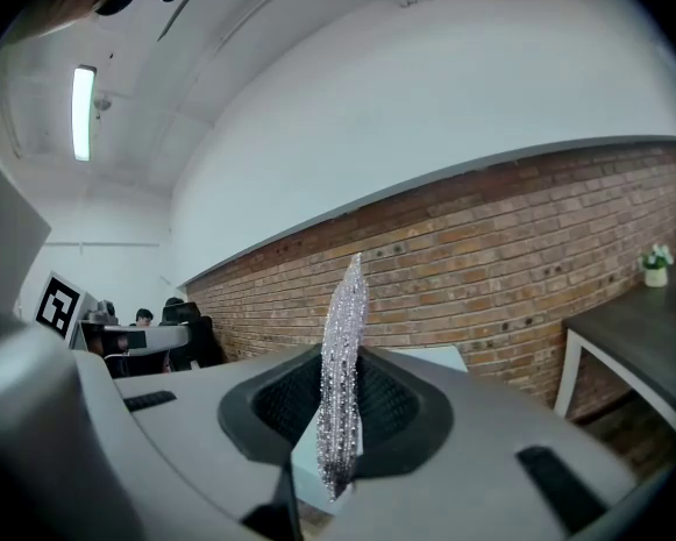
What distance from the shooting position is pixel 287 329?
1.097m

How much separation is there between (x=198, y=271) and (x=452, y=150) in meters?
2.153

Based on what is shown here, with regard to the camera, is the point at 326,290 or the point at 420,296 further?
the point at 326,290

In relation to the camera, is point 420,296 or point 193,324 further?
point 193,324

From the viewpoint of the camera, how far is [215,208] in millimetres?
1271

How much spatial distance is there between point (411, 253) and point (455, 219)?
22.9 cm

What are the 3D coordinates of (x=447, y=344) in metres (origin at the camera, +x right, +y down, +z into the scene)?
(0.461, 0.320, 0.649)

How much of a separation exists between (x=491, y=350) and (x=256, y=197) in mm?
1443

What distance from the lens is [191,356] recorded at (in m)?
1.199

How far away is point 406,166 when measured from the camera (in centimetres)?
56.0

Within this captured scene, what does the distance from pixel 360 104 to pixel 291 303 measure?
1136 mm

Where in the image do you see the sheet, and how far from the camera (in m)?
[342,375], 0.088 m

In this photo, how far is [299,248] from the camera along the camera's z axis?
3.297 ft

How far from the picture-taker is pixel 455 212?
60.7cm

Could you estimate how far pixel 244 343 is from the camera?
139.2 cm

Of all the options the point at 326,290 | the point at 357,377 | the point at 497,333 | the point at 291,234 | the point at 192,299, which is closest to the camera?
the point at 357,377

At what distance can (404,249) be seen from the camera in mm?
723

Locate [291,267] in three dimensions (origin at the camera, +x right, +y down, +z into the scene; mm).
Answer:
(-282, -20, 1045)
